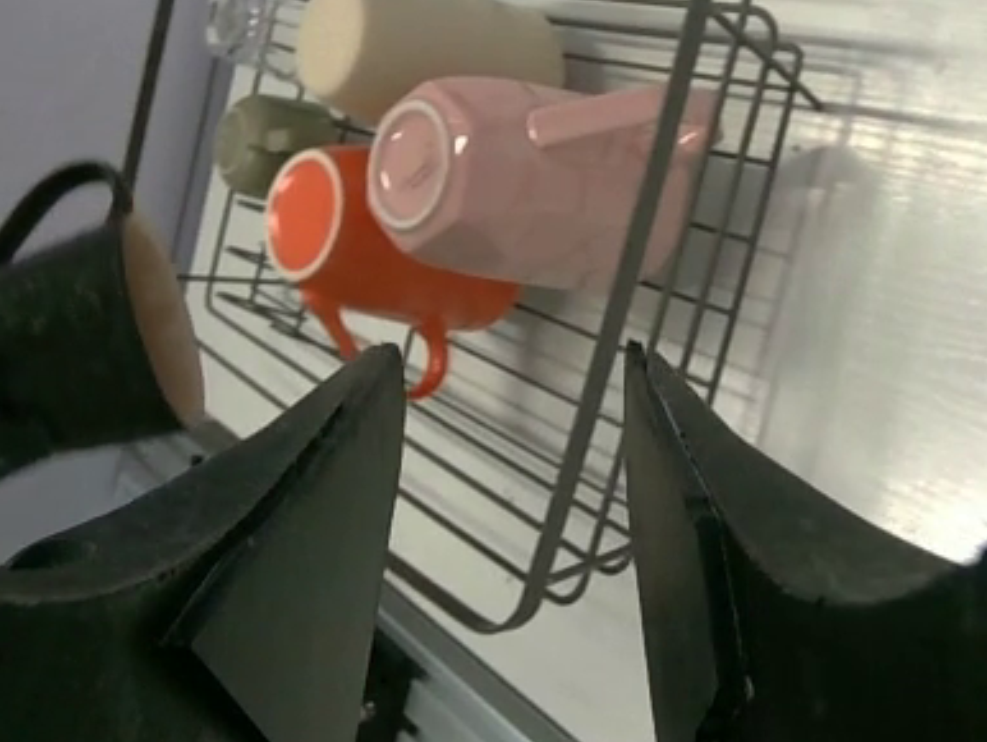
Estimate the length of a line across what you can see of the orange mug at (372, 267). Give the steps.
Real size ~ 10.6 cm
Endpoints: (277, 180), (447, 336)
Size in pixels = sqrt((447 - 277)**2 + (336 - 180)**2) = 231 px
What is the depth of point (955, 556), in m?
0.344
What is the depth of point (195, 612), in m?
0.066
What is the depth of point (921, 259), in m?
0.364
